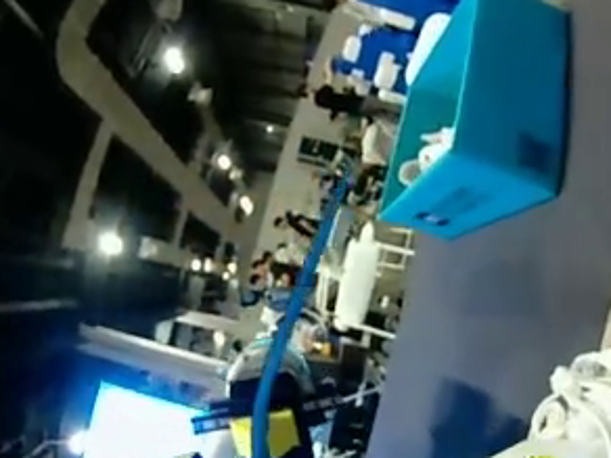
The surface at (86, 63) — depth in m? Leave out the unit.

5.32

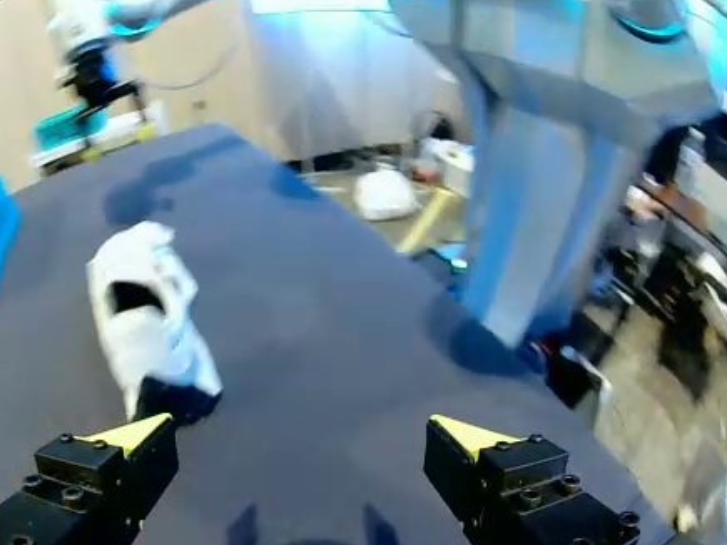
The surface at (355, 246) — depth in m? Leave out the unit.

0.50

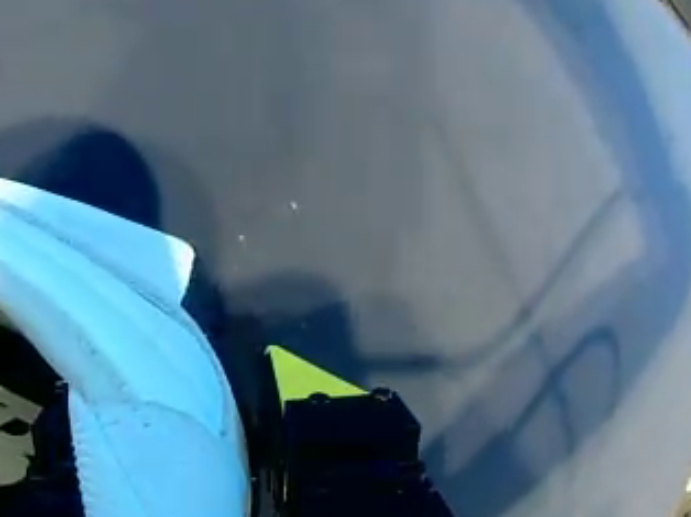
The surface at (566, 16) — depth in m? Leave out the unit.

0.25

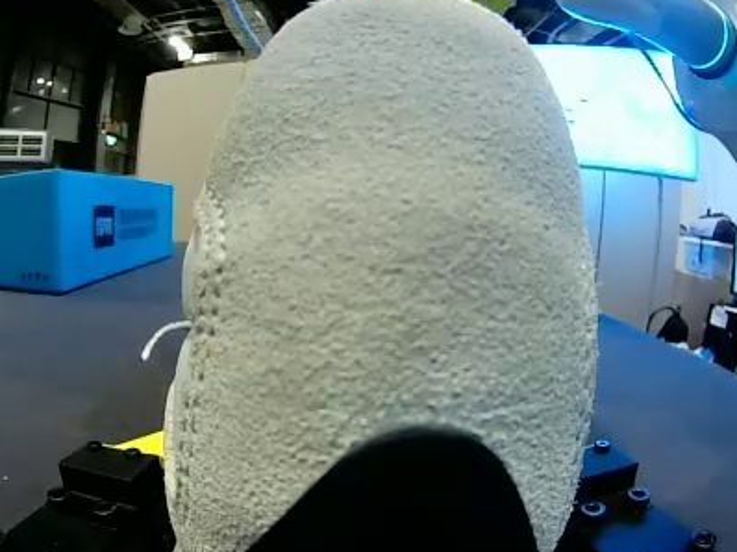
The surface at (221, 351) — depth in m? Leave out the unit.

0.05

